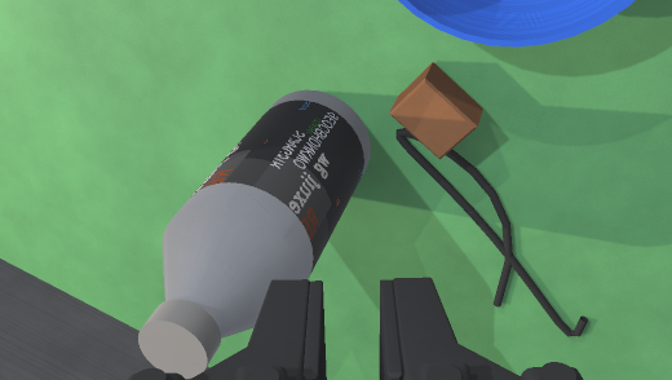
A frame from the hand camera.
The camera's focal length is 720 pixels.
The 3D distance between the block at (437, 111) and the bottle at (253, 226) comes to 0.12 m.
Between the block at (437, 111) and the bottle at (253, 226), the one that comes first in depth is the bottle.
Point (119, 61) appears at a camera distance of 0.44 m.
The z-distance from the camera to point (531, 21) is 0.33 m.
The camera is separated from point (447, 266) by 0.45 m.
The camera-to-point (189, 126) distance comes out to 0.45 m.
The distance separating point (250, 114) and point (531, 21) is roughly 0.18 m.
